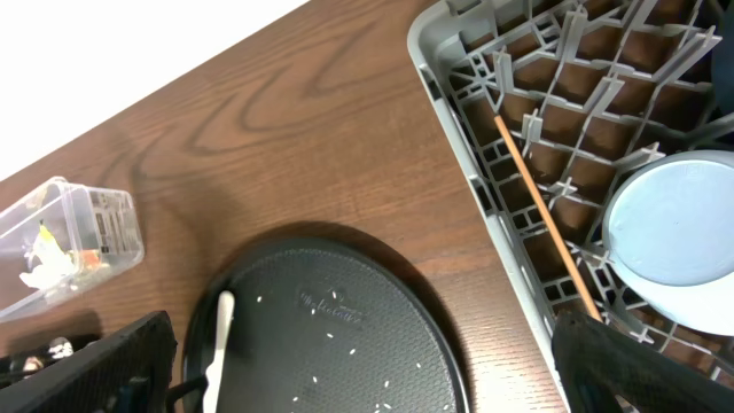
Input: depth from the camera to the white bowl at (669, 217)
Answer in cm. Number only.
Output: 23.0
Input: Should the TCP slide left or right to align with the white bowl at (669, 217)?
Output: right
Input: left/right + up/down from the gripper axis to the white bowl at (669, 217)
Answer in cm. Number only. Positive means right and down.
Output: (19.0, 3.1)
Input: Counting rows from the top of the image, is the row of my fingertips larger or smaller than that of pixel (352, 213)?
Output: larger
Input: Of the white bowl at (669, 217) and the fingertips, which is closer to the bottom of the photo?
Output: the fingertips
